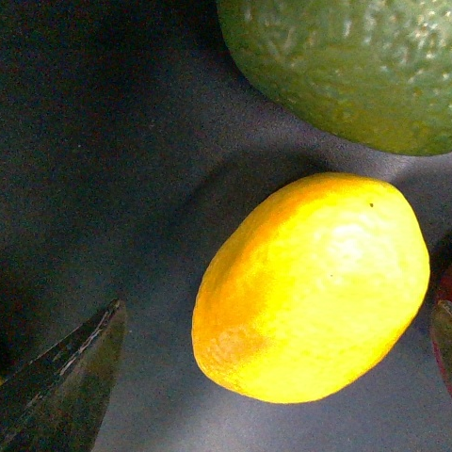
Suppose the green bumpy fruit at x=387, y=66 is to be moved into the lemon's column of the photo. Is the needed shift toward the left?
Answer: yes
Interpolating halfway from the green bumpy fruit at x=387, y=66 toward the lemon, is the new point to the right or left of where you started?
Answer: left
